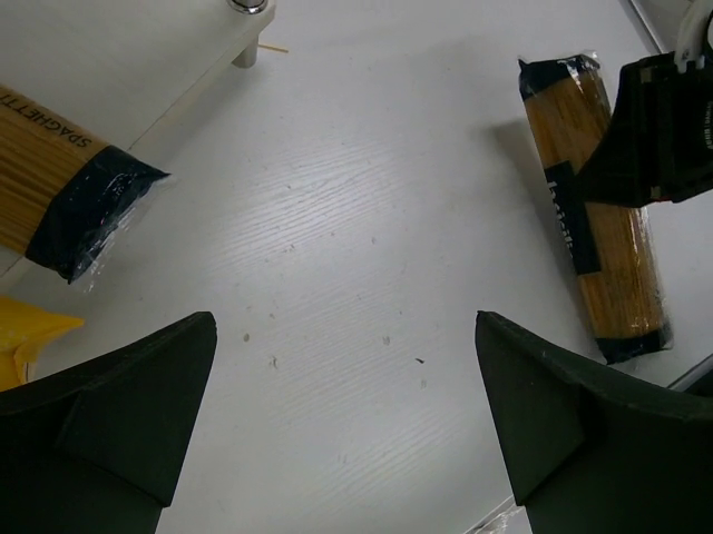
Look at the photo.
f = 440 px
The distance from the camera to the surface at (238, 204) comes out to 34.2 centimetres.
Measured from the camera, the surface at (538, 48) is 47.4 centimetres away.
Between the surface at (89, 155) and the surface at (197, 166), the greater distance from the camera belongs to the surface at (197, 166).
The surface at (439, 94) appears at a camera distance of 42.2 centimetres.
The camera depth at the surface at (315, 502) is 30.7 centimetres.
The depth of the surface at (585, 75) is 35.3 centimetres.
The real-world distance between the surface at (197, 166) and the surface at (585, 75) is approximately 32.2 centimetres.
